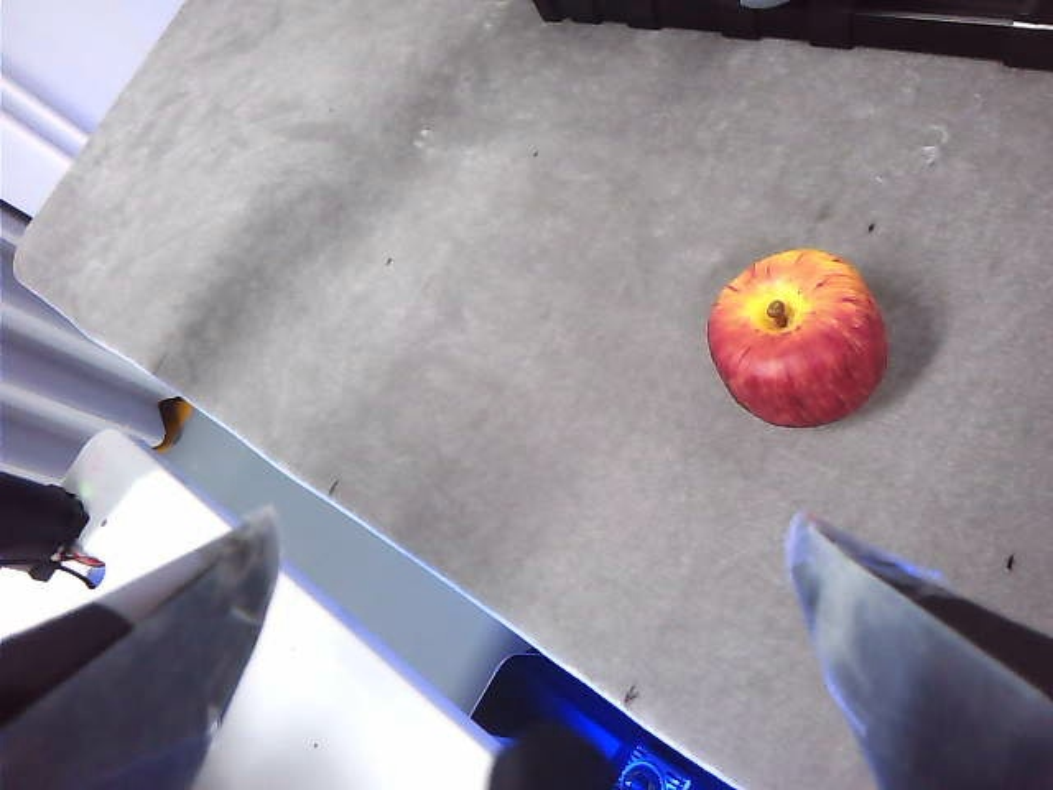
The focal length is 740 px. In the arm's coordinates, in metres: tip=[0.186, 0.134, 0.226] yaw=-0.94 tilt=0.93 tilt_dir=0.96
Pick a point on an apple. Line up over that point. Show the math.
Apple: pixel (795, 329)
Spot straight below the gripper: (743, 686)
Error right in the picture ≈ 0.047 m
Error up in the picture ≈ 0.122 m
Picture right, in the arm's axes = (cos(yaw), sin(yaw)) = (cos(-0.94), sin(-0.94)) = (0.590, -0.808)
Picture up, in the arm's axes = (-sin(yaw), cos(yaw)) = (0.808, 0.590)
Move = error right × picture right + error up × picture up = 0.047 × (0.590, -0.808) + 0.122 × (0.808, 0.590) = (0.126, 0.034) m
Target = tip + move = (0.186, 0.134) + (0.126, 0.034) = (0.312, 0.168) m
Length of the move = √(0.126² + 0.034²) = 0.131 m
Lined up before moving (within 0.02 m)? 0.131 ≥ 0.02, so no
